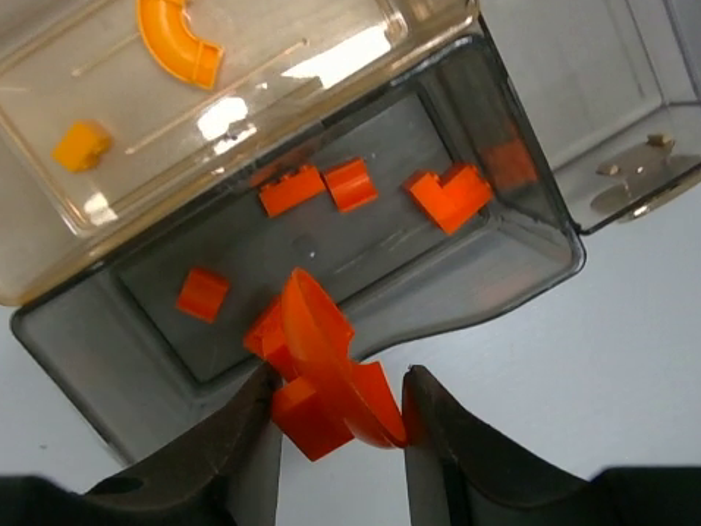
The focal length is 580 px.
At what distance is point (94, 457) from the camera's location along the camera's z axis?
0.808 ft

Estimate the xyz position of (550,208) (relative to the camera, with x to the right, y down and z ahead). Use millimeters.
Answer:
(61, -16, 176)

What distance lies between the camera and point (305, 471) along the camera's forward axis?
0.848 feet

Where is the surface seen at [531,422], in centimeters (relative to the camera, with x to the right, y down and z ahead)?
(8.4, 7.4, 26.4)

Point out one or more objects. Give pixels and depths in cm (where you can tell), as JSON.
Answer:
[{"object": "small yellow-orange block", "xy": [82, 147], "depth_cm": 19.9}, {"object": "clear panel", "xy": [637, 49]}, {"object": "container", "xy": [65, 350], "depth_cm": 17.8}, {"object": "orange curved brick", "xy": [316, 356], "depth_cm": 12.2}]

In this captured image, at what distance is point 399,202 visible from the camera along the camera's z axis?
23.2 cm

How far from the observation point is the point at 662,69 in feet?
0.751

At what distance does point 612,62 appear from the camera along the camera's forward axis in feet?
0.743

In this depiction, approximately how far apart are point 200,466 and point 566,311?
0.682 ft

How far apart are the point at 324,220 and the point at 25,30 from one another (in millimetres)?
124

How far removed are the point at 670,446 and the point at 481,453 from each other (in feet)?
0.791

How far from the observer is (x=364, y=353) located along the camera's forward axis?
0.203 metres

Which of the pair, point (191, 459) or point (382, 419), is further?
point (382, 419)

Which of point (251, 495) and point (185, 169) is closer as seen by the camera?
point (251, 495)

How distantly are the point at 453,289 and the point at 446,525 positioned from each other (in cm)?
13.9

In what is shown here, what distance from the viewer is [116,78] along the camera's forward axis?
0.209m

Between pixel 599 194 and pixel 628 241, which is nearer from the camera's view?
pixel 599 194

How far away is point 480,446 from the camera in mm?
88
